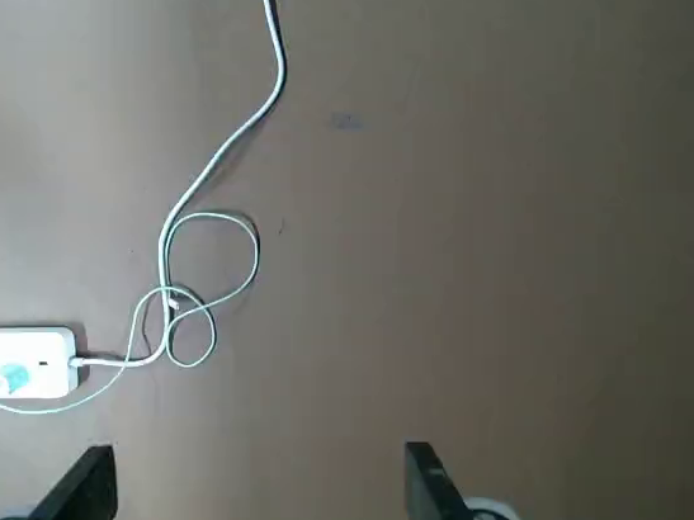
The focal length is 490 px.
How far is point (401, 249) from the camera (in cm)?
61.6
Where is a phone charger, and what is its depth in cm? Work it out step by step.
Location: (24, 362)
Endpoints: (3, 329), (3, 397)
Size in the image = 397 - 329 = 68 px
Real size ≈ 8.9 cm
Depth = focal length * real size / size in the image = 490 * 8.9 / 68 = 64.1 cm
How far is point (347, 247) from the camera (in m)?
0.619
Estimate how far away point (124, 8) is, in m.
0.590
